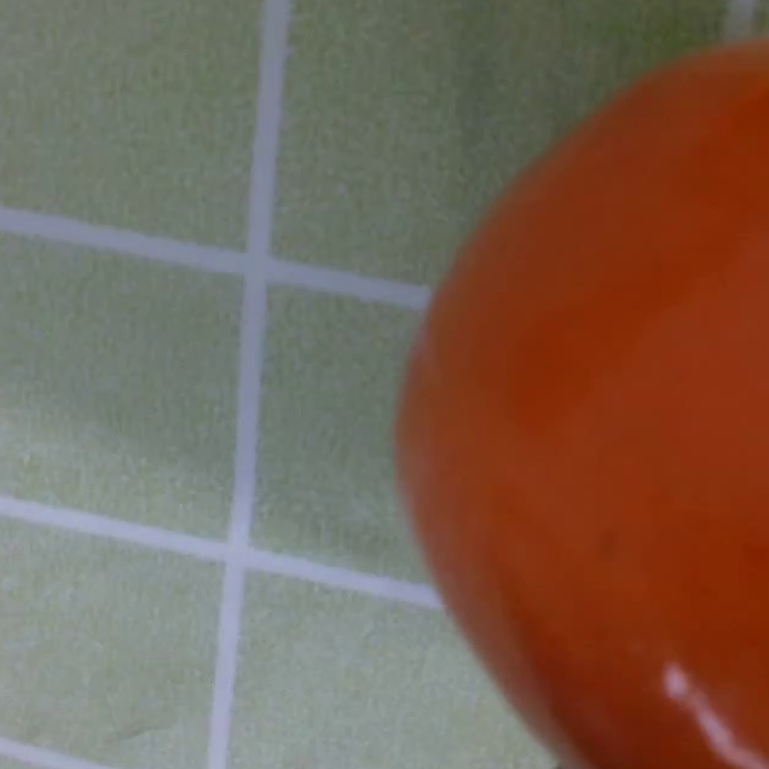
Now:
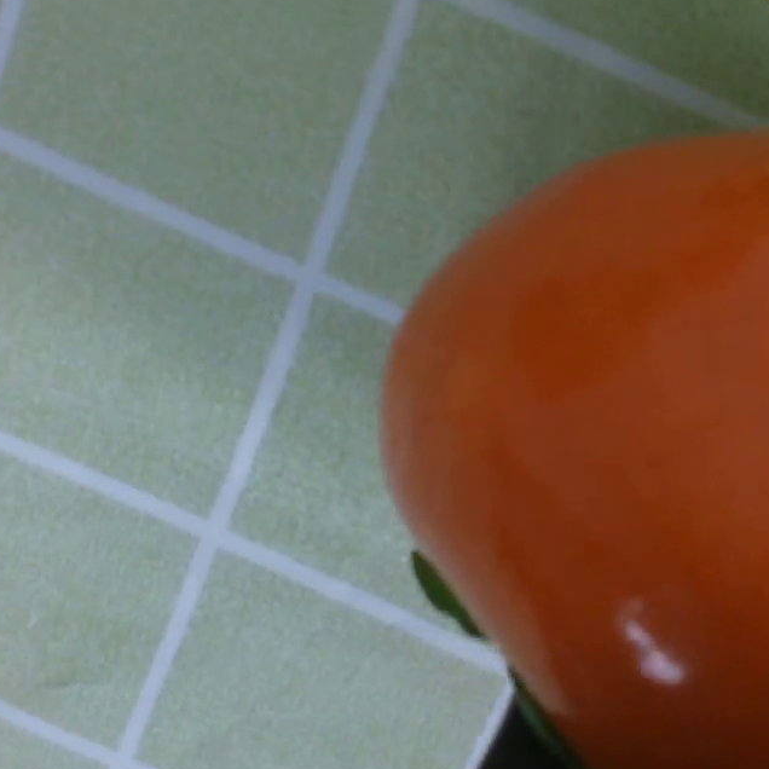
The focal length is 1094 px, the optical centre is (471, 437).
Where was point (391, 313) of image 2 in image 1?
[353, 286]
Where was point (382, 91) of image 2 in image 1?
[278, 37]
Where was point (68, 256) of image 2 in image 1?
[6, 304]
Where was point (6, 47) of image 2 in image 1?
out of view
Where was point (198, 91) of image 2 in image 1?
[83, 91]
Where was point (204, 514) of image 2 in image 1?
[222, 537]
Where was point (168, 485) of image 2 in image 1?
[178, 516]
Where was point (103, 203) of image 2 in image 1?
[23, 239]
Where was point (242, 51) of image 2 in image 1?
[115, 34]
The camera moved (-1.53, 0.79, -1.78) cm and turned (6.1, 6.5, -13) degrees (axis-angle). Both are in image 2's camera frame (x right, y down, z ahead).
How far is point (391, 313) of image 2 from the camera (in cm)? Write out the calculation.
Match in image 1: (353, 286)
Lens distortion: small
Without the rotation = (353, 286) rotated by (-6.1, -6.5, 13) degrees = (253, 364)
Disparity in x = 253 - 391 = -138 px
Pixels from centre = 253 - 471 = -218 px
Depth = (focal length × move right - pixels from centre × move ahead) / disparity = (1094 × (-1.53) - (-218) × (-1.78)) / (-138) = (-1673.82 - 388.04) / (-138) = -2061.86 / (-138) = 14.9 cm
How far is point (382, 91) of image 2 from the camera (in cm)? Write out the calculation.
Match in image 1: (278, 37)
Lens distortion: small
Without the rotation = (278, 37) rotated by (-6.1, -6.5, 13) degrees = (239, 110)
Disparity in x = 239 - 382 = -143 px
Pixels from centre = 239 - 471 = -232 px
Depth = (focal length × move right - pixels from centre × move ahead) / disparity = (1094 × (-1.53) - (-232) × (-1.78)) / (-143) = (-1673.82 - 412.96) / (-143) = -2086.78 / (-143) = 14.6 cm
